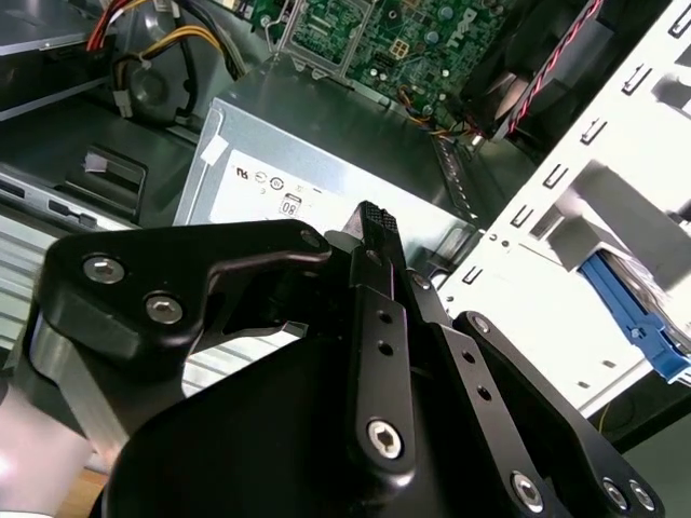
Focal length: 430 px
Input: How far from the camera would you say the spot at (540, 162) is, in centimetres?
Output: 18.2 cm
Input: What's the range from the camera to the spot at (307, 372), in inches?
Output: 3.2 in
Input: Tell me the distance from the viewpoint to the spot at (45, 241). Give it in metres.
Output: 0.221 m
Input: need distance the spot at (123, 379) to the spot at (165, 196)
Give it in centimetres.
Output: 23.3 cm
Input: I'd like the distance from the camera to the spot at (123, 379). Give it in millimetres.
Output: 69 mm
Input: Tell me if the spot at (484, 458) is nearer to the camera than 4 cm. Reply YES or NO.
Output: NO
